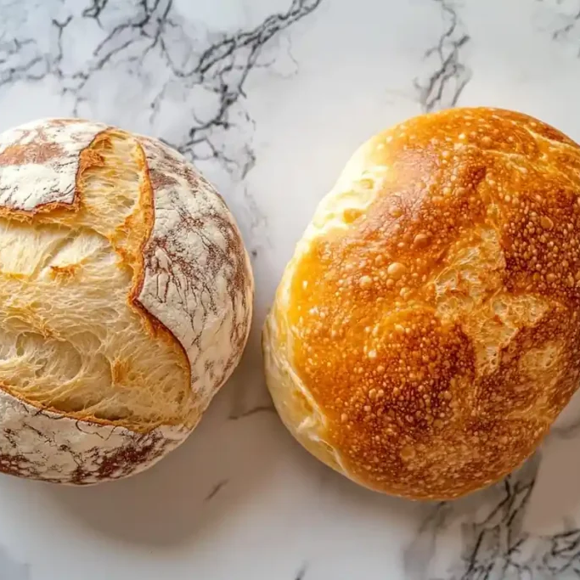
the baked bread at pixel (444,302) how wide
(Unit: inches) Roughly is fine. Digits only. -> 6
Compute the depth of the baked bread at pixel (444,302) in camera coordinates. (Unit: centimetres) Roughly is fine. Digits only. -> 51
